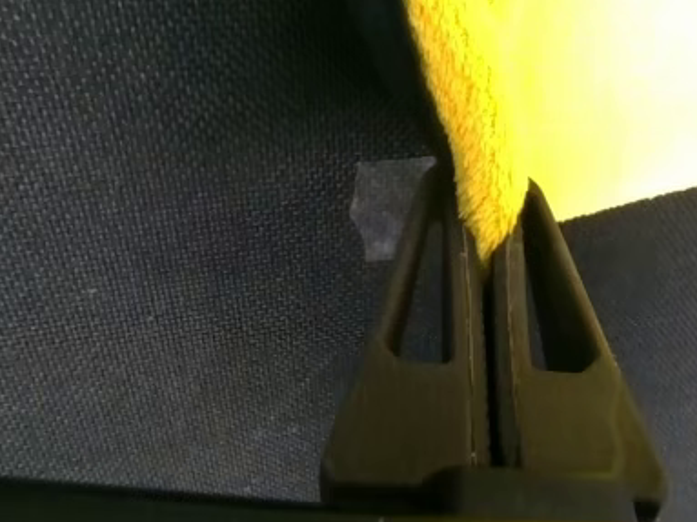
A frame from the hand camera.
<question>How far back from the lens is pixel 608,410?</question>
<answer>7.6 cm</answer>
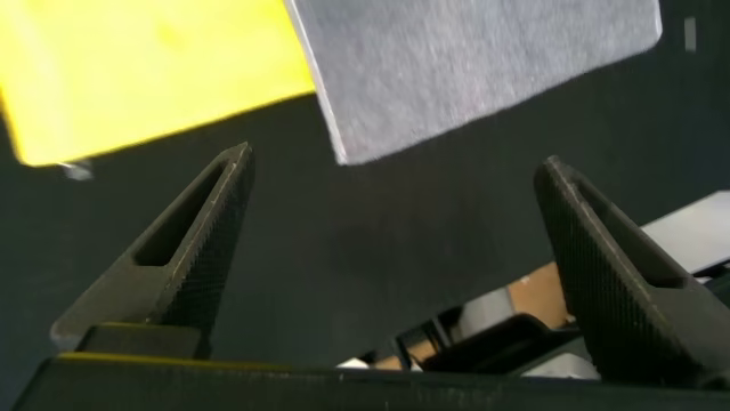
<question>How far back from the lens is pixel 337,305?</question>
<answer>29.9 cm</answer>
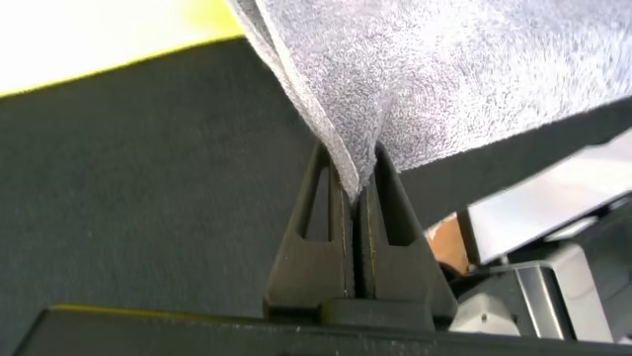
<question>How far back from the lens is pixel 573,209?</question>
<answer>38.3 cm</answer>
